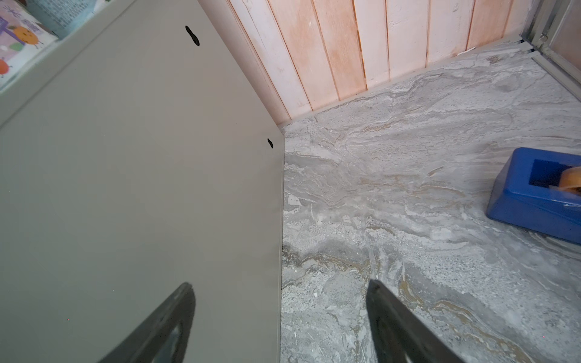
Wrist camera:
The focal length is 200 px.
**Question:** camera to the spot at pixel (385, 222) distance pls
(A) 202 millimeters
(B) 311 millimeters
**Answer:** B

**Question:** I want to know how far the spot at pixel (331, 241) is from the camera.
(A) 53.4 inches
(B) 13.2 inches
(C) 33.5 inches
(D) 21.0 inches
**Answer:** B

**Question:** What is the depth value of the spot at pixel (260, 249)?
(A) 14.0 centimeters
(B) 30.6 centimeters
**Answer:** B

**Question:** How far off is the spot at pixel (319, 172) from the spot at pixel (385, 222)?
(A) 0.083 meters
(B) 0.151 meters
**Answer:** B

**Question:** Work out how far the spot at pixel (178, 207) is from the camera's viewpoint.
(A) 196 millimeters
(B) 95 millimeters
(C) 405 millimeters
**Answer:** A

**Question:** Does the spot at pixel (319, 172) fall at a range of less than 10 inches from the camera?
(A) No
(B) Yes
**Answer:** A

